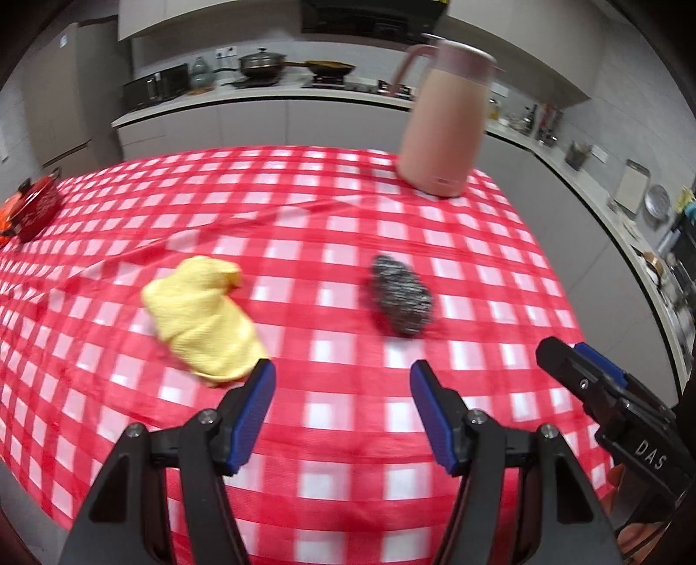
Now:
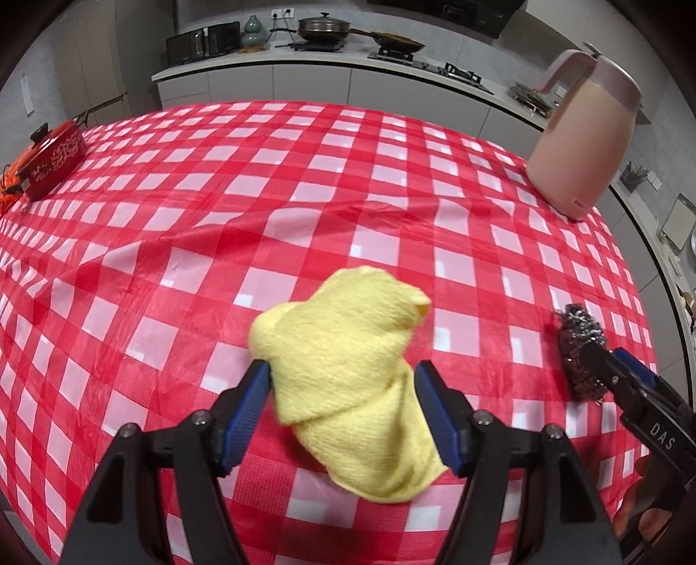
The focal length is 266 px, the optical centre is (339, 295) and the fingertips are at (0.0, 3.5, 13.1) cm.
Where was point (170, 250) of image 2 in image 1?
[119, 263]
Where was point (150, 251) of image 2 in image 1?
[108, 265]
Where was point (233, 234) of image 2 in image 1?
[152, 250]
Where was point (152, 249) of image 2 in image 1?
[109, 264]
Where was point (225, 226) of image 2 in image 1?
[149, 245]
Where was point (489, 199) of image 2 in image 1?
[335, 197]
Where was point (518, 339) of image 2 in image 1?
[329, 291]
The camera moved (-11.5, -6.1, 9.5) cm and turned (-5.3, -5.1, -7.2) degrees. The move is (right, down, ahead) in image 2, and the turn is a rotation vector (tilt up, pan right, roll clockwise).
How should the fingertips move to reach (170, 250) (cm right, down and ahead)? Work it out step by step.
In image 1: (119, 263)
Lens distortion: too large to triangulate
Depth by eye ≈ 16.0 cm
Right of the camera ≈ -12.1 cm
Down from the camera ≈ -3.2 cm
From the fingertips = (right, down, depth) - fingertips = (-12.1, -3.2, 16.0) - (0.0, 3.5, 13.1) = (-12.1, -6.7, 2.9) cm
Is that point where the fingertips would close? no
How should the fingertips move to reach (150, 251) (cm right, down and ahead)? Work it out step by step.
In image 1: (108, 265)
Lens distortion: too large to triangulate
Depth by eye ≈ 15.7 cm
Right of the camera ≈ -13.8 cm
Down from the camera ≈ -3.3 cm
From the fingertips = (right, down, depth) - fingertips = (-13.8, -3.3, 15.7) - (0.0, 3.5, 13.1) = (-13.8, -6.8, 2.6) cm
Is that point where the fingertips would close? no
